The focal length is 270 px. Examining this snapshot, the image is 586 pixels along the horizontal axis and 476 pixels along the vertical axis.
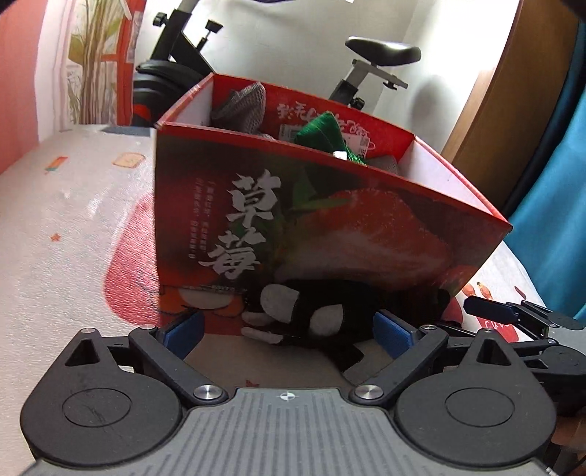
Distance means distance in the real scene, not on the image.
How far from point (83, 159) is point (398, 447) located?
42.9cm

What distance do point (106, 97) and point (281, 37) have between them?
723mm

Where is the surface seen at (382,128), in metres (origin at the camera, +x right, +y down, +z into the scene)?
(0.135, -0.170, 0.351)

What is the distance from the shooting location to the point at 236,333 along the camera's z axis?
190 mm

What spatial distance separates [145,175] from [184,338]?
10.31 inches

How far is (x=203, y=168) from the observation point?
13.7cm

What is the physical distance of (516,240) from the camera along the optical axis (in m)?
0.492

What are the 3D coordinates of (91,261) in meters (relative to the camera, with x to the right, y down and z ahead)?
(-0.168, 0.013, 0.190)

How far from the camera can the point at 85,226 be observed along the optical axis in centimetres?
21.3

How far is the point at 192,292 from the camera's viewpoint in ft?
0.667

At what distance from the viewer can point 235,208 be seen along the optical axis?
0.515ft

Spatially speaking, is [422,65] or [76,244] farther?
[422,65]

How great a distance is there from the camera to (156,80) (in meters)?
0.655

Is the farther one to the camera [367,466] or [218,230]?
[218,230]

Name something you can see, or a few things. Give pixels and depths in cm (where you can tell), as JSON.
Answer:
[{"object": "blue curtain", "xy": [560, 182]}, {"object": "red strawberry-printed carton", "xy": [329, 227], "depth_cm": 17.4}]

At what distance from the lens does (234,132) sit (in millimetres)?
128

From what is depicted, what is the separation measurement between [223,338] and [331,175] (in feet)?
0.430

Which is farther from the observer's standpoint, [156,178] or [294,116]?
[294,116]
